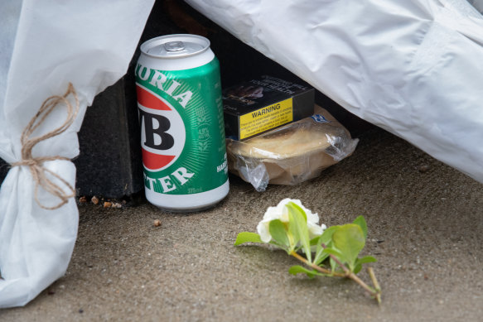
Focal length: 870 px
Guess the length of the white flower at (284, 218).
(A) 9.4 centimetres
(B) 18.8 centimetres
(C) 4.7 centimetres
(C)

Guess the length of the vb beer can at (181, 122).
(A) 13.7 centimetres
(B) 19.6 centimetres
(A)

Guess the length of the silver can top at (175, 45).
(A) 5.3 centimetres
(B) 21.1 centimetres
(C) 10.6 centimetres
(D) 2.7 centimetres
(A)

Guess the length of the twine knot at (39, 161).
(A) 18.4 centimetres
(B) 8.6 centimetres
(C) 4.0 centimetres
(B)

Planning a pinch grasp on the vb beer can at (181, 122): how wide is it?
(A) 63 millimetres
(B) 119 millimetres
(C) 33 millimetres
(A)

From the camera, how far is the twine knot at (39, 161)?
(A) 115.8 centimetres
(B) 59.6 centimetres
(B)

